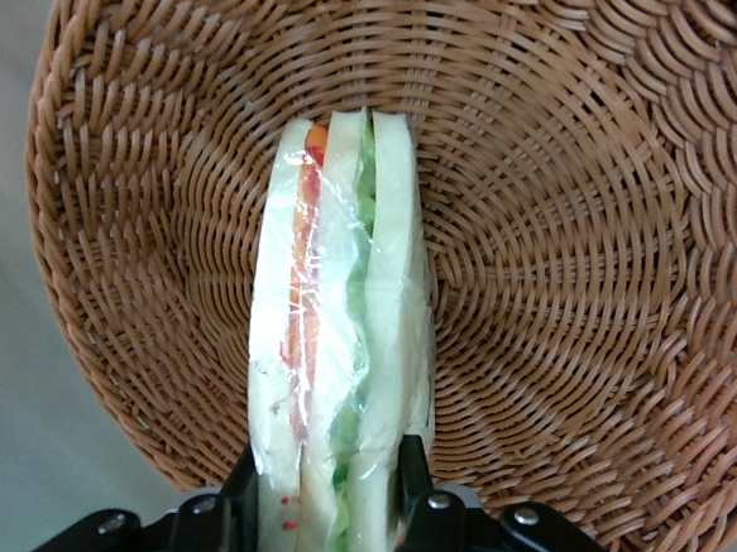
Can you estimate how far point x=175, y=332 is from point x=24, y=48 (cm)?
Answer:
15.5 cm
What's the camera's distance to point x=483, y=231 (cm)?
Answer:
20.6 cm
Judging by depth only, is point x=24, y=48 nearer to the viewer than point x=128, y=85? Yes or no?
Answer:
no
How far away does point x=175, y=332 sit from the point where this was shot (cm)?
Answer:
25.1 cm
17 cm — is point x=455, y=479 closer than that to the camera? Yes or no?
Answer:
no
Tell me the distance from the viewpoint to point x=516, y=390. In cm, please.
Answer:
22.5 cm
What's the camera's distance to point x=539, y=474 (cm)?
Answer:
22.2 cm
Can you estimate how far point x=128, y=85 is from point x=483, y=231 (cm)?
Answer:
15.3 cm
